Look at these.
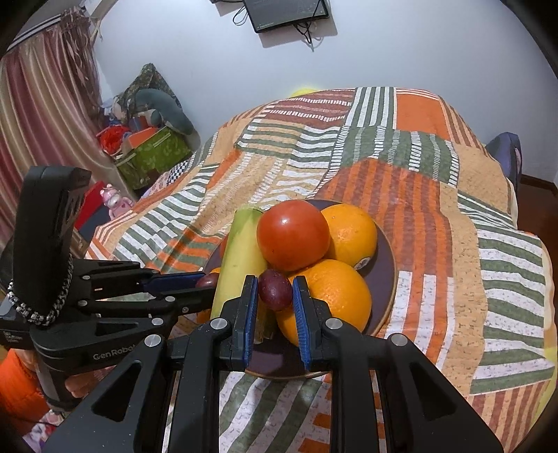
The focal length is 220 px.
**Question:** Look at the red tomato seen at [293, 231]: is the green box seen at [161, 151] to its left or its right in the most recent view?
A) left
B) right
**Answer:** A

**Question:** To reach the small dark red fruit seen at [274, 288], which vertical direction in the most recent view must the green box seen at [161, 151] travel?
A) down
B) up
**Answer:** A

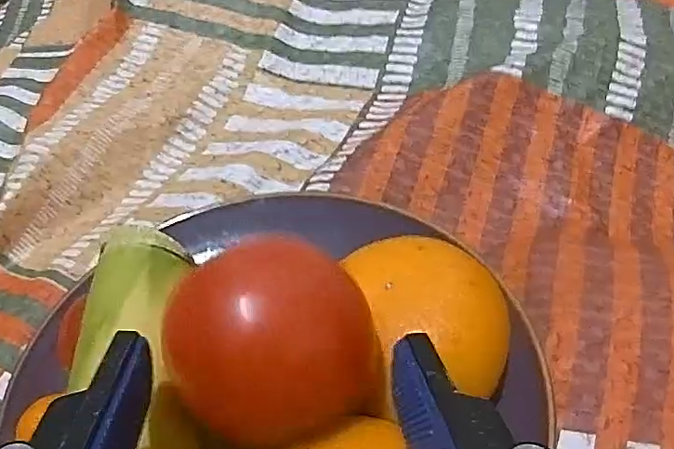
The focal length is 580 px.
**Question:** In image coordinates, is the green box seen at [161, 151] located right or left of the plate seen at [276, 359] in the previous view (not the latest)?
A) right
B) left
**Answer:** B

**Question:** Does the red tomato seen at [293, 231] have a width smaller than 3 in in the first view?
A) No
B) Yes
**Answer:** B

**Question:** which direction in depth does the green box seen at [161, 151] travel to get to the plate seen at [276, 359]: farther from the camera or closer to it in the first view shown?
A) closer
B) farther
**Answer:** A

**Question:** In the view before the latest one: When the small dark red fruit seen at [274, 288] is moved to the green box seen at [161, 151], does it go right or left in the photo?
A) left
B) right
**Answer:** A

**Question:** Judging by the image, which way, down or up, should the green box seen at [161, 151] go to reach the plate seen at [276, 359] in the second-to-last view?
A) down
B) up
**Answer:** A

